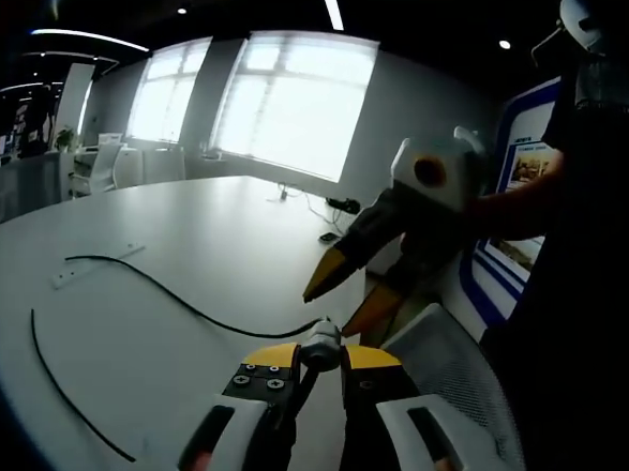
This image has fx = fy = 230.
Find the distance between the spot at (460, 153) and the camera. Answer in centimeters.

13.9 cm.

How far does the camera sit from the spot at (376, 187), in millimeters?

2185 mm.

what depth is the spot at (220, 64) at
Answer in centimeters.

240.9 cm.

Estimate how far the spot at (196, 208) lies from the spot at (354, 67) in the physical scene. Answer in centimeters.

233.5 cm.

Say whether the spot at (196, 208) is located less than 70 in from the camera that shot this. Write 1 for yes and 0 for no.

1

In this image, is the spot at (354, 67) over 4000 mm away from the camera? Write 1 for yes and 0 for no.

0

